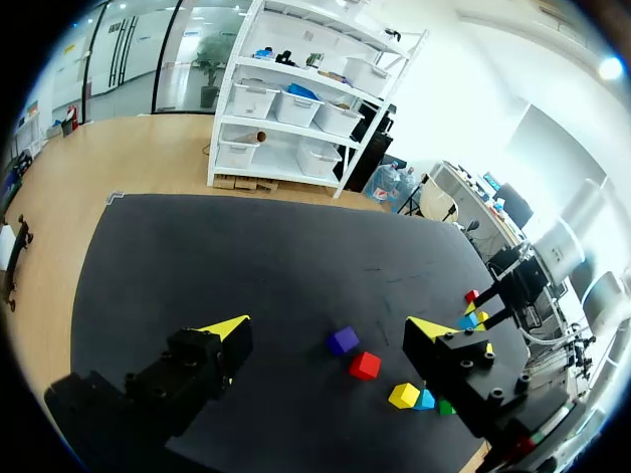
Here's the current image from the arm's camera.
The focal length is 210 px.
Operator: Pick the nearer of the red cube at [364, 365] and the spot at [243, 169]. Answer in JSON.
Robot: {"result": "red cube at [364, 365]"}
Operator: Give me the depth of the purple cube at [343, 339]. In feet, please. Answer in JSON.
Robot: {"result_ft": 0.8}
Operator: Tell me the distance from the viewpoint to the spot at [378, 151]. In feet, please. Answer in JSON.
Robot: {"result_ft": 5.9}
